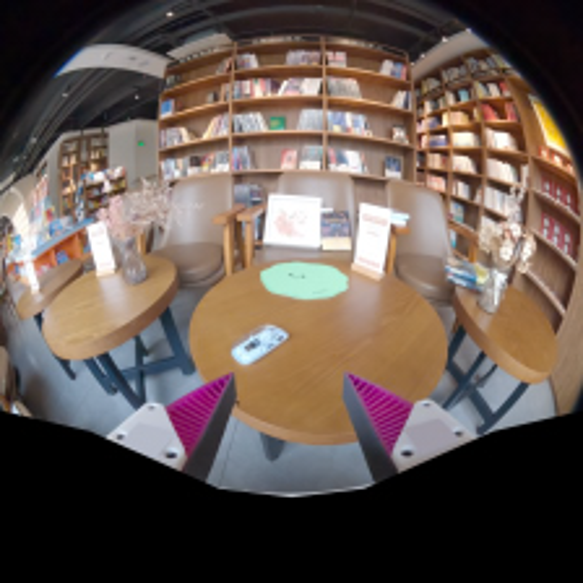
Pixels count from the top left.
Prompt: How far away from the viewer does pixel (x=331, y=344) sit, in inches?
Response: 16.9in.

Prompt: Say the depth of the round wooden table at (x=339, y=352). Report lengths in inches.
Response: The depth is 16.2in.

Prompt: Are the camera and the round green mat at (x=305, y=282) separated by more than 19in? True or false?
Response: True.

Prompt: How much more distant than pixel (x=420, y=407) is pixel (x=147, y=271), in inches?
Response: By about 22.4in.

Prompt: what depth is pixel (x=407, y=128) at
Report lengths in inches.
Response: Roughly 64.9in from the viewpoint.

